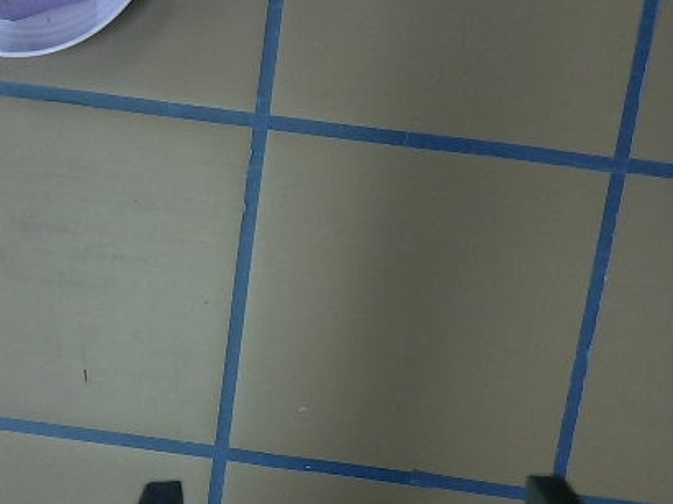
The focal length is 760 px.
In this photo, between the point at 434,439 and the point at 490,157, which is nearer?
the point at 490,157

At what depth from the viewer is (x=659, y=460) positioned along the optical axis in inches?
21.60

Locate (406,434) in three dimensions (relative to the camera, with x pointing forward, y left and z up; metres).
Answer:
(0.544, -0.050, -0.130)

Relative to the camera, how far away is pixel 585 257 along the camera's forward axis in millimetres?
524

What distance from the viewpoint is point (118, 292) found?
525mm

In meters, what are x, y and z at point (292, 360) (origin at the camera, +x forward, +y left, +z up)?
(0.535, 0.031, -0.077)

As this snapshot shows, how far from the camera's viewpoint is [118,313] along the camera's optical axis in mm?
528

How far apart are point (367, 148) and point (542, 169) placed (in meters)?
0.118

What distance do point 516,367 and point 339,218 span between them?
162mm

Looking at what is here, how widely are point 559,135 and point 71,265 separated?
34.5 centimetres

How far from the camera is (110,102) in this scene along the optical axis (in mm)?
503

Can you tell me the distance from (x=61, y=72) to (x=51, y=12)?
39mm

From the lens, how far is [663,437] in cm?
54.6

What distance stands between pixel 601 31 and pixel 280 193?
0.235 metres

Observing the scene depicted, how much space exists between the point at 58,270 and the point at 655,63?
1.399ft

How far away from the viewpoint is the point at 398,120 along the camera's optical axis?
1.664 feet

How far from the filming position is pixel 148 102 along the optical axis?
503 millimetres

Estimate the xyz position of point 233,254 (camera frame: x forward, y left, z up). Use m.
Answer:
(0.522, 0.071, -0.002)

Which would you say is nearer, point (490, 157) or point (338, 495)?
point (490, 157)

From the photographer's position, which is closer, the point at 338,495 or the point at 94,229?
the point at 94,229

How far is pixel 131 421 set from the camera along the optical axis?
1.775ft
